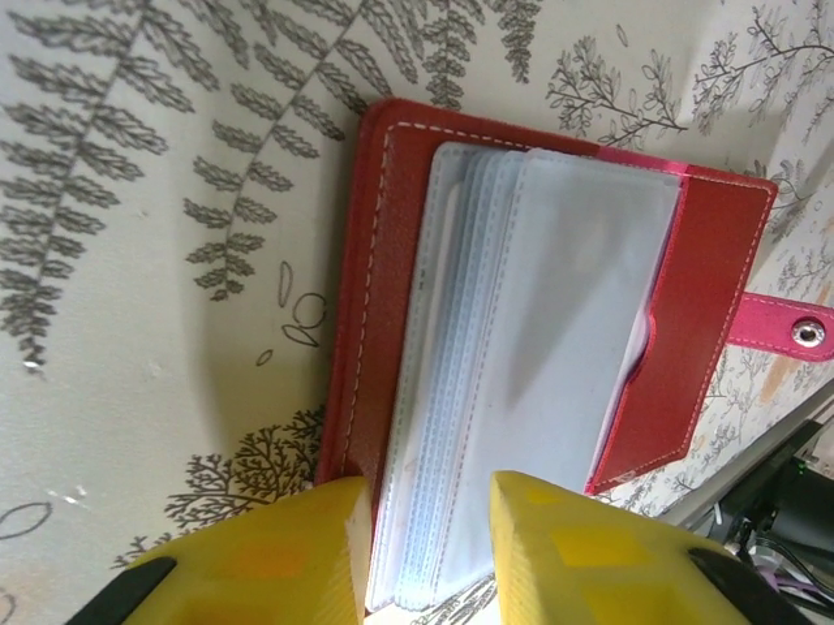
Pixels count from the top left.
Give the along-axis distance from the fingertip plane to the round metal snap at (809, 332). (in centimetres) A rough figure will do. 8 cm
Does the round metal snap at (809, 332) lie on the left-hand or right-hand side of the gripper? right
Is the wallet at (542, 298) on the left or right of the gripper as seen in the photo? right
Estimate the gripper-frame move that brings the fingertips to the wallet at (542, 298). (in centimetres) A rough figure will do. right 2 cm, up 3 cm and forward 2 cm
